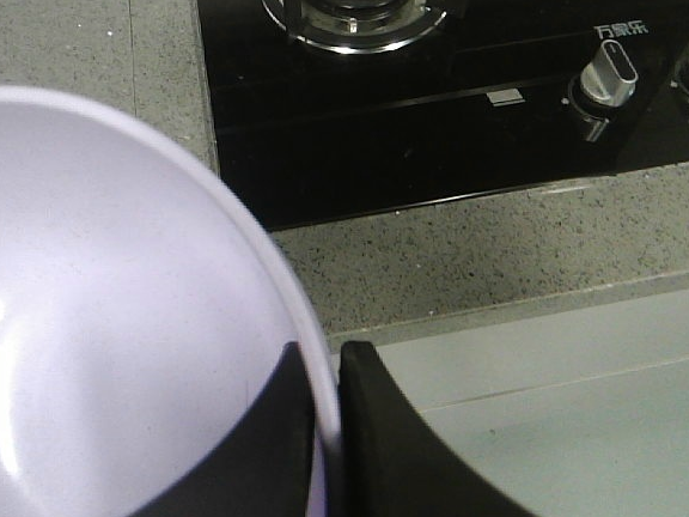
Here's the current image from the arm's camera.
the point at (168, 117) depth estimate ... 47.2 cm
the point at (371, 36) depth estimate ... 49.7 cm
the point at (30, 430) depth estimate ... 15.8 cm
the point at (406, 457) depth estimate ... 7.8 cm
